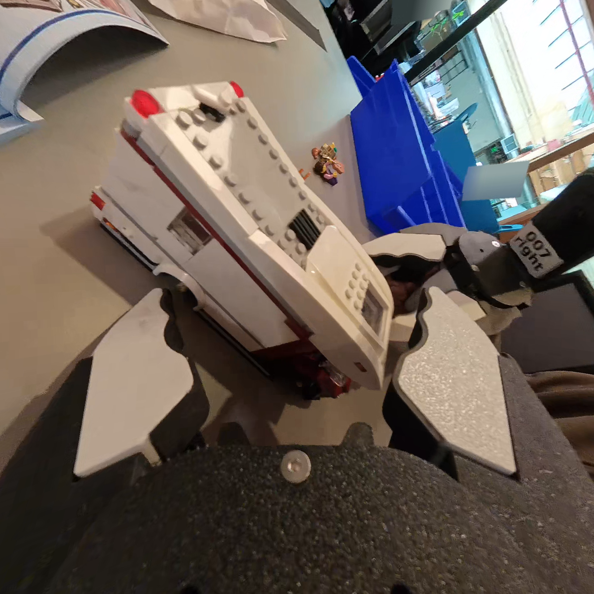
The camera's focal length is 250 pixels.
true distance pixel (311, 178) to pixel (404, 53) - 231.0cm.
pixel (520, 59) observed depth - 430.7cm.
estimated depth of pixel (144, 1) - 19.1cm.
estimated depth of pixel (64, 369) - 10.2cm.
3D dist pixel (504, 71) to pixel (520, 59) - 22.8cm.
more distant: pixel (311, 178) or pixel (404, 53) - Pixel (404, 53).
